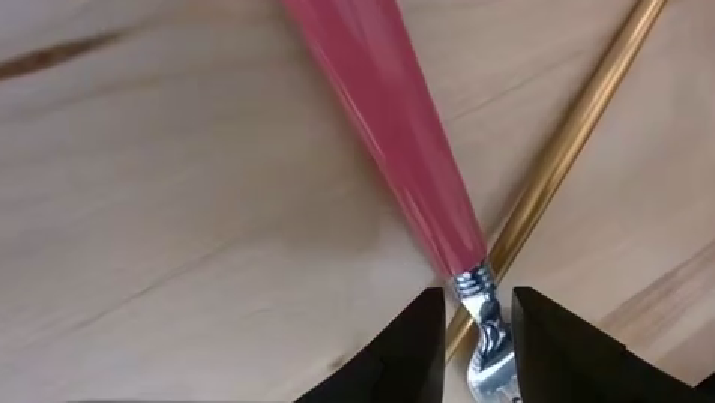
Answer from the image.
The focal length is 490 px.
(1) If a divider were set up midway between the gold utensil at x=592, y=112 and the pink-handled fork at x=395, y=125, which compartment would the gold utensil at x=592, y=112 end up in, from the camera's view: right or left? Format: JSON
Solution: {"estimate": "right"}
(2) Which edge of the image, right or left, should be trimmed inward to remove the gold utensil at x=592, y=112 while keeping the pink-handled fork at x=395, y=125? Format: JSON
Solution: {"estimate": "right"}
